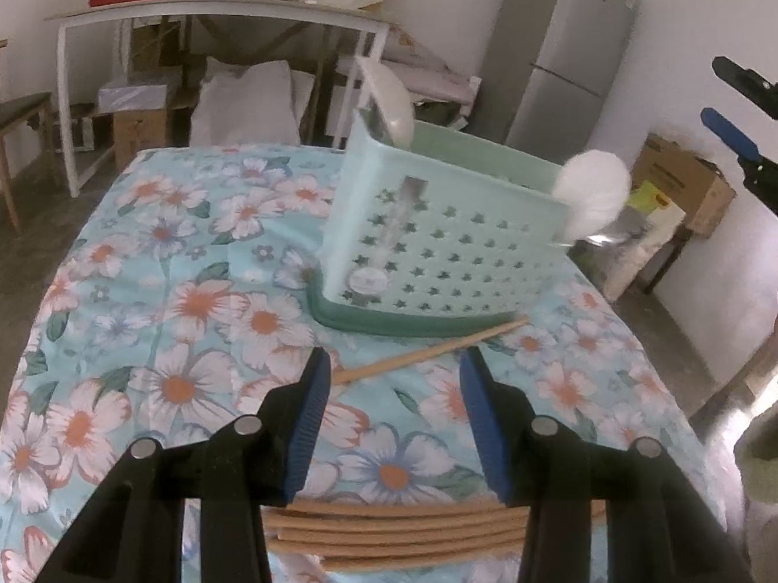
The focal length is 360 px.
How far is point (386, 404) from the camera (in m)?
0.212
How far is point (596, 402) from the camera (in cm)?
25.6
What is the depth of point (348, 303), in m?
0.244
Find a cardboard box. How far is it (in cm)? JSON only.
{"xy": [688, 179], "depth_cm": 109.9}
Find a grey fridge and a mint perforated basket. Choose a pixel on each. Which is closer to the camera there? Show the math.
Grey fridge: pixel (567, 10), depth ≈ 140.4 cm
Mint perforated basket: pixel (441, 238), depth ≈ 21.1 cm
Depths: 21.1 < 140.4
Closer: mint perforated basket
